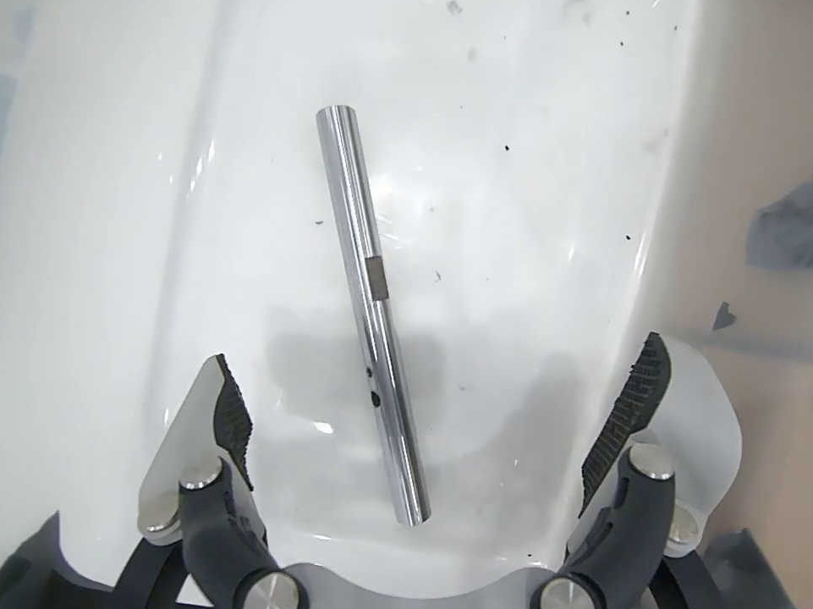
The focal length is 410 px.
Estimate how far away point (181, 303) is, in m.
0.149
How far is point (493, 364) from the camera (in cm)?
15.8
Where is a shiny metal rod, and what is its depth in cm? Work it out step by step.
Location: (337, 123)
Opposite edges: (333, 106), (413, 525)
Size in the image = √((413 − 333)² + (525 − 106)²) = 427 px
Physical size ≈ 16.0 cm
Depth = focal length × physical size / size in the image = 410 × 16.0 / 427 = 15.4 cm
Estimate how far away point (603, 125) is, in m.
0.150
